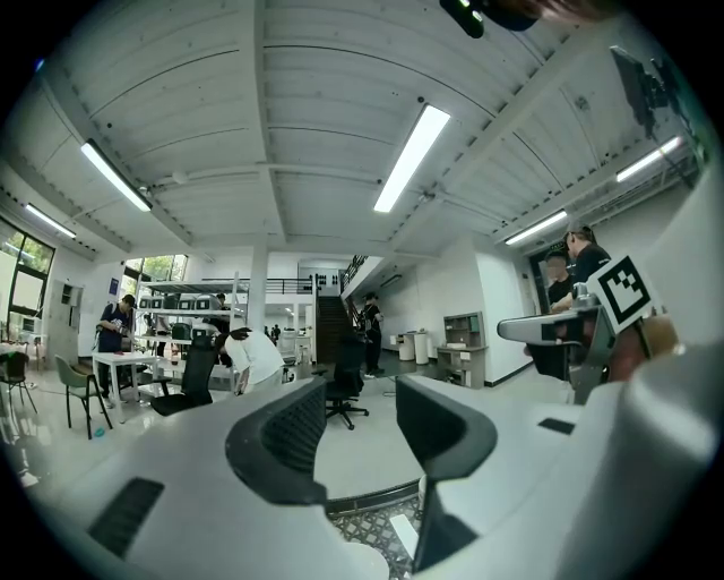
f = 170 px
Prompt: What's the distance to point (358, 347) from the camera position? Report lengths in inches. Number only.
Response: 90.8

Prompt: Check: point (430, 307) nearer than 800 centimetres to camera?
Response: yes

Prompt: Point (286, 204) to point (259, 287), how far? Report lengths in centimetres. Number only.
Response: 138.9

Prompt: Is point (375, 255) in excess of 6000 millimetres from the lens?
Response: no

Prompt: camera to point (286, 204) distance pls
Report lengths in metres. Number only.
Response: 2.193

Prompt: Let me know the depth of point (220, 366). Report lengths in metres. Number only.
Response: 2.035

